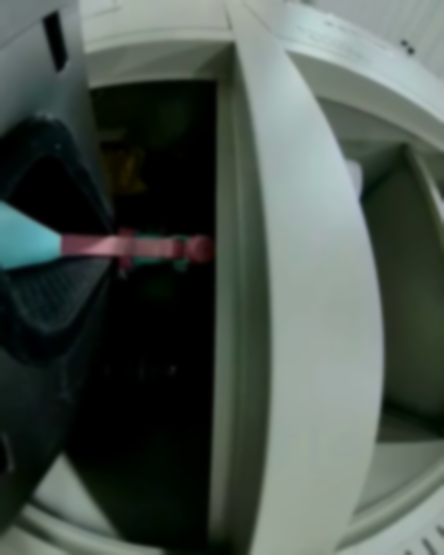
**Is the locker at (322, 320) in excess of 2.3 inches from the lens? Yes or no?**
no

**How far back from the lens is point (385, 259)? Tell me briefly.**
Maybe 8.4 inches.

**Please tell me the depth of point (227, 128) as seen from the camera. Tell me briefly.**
Around 2.7 inches.

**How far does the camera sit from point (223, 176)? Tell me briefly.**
Its depth is about 2.6 inches.

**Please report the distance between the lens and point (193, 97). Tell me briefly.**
3.6 inches or so.

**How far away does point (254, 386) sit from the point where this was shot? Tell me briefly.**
Maybe 1.6 inches.

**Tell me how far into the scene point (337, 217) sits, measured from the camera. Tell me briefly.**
The depth is 1.7 inches.

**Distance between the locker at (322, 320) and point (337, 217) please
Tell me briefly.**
About 1.0 inches, straight-line.

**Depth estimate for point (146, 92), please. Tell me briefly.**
Looks like 3.4 inches.

